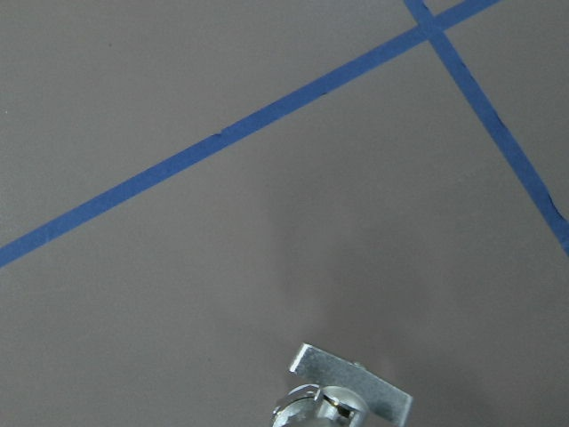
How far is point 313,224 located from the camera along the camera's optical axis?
22.8 cm

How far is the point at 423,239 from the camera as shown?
0.736 feet

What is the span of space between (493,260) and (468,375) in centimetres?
6.2

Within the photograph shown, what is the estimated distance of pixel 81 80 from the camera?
9.64 inches

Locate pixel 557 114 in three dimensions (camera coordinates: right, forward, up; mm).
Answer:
(152, 229, 56)

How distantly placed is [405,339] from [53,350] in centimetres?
19.2

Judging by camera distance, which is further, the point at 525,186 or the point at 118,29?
the point at 118,29

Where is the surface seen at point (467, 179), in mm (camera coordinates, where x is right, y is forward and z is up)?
(101, 227, 20)

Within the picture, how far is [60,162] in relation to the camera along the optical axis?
0.240m

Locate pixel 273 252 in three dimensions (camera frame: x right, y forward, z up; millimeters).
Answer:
(-6, 228, -20)

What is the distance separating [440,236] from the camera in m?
0.224

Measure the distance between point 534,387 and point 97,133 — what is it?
0.277 meters

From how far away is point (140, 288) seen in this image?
229mm

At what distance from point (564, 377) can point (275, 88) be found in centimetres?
22.0

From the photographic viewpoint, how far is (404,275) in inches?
8.76

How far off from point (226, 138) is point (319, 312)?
0.111 m

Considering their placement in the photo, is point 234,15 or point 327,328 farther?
point 234,15

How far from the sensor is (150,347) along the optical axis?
0.225m

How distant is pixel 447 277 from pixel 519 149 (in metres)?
0.082

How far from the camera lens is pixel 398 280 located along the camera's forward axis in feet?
0.729
